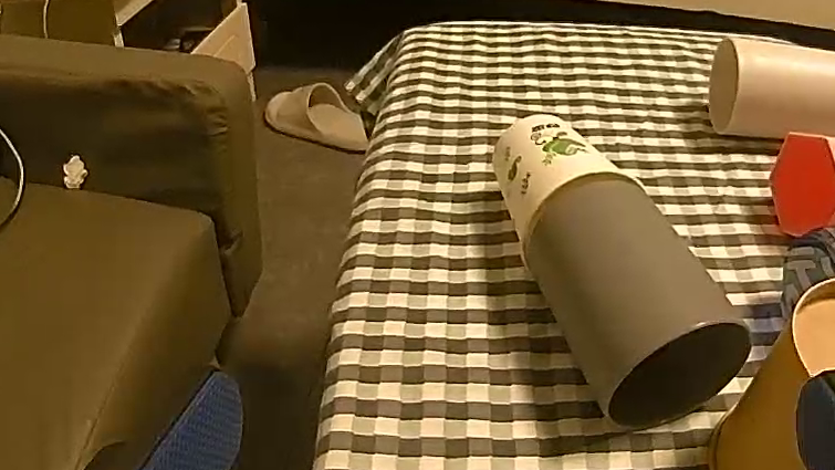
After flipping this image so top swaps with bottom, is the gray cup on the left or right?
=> Right
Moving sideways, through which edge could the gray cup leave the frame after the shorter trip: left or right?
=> Right
